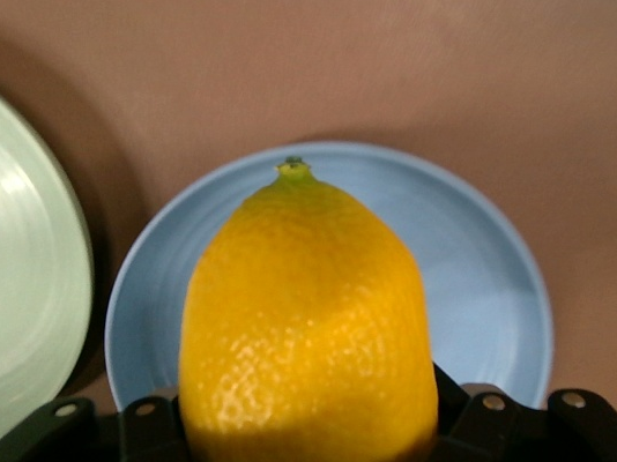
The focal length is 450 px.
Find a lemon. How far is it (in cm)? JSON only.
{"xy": [305, 358], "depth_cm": 8.0}
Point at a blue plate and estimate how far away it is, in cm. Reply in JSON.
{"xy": [485, 289], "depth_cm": 20.5}
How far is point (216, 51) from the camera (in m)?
0.193
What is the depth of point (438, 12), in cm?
19.2
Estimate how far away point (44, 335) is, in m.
0.203
